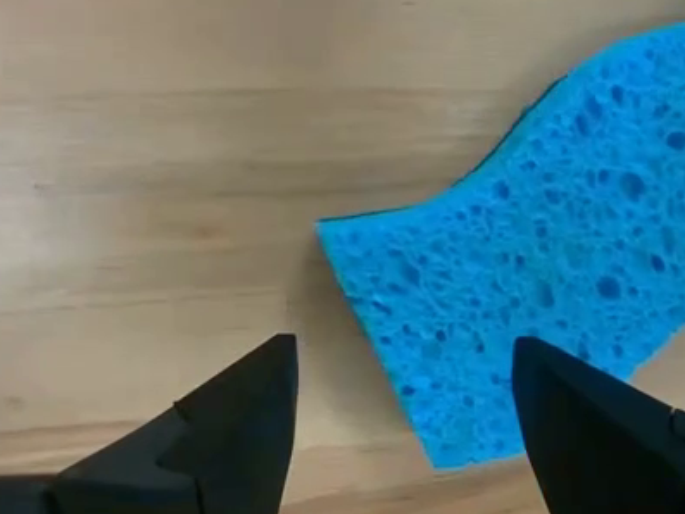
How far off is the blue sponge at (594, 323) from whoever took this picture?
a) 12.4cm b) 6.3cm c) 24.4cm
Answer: a
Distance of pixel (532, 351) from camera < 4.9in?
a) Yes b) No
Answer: a
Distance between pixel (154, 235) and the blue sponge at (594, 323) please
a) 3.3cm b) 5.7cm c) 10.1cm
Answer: c
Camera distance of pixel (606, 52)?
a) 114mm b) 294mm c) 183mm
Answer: a
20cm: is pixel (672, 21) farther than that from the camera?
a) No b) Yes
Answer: a
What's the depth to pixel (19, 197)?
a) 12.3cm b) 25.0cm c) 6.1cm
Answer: a
